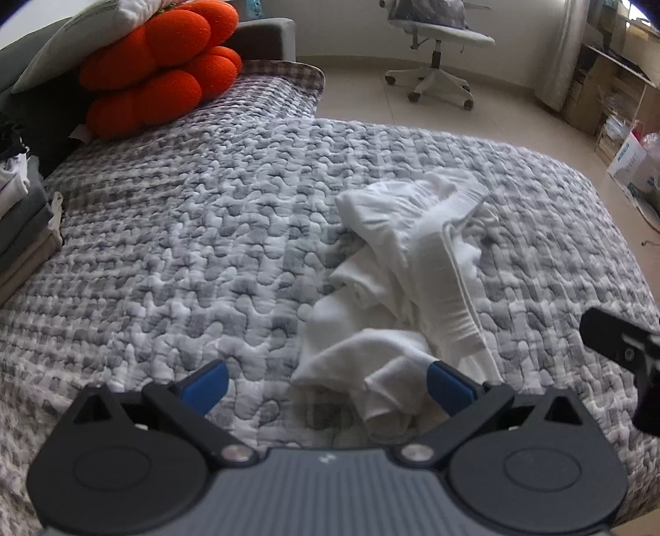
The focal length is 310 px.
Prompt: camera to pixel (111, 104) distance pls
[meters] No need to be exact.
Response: The depth is 0.42 m.

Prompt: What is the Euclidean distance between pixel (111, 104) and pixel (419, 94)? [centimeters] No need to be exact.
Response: I get 152 cm.

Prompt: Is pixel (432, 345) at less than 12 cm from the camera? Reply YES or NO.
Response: NO

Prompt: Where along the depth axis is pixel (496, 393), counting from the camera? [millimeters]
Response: Its depth is about 82 mm.

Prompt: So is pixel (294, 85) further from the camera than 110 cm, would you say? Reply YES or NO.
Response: NO

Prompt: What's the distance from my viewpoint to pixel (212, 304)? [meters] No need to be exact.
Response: Its depth is about 0.23 m.

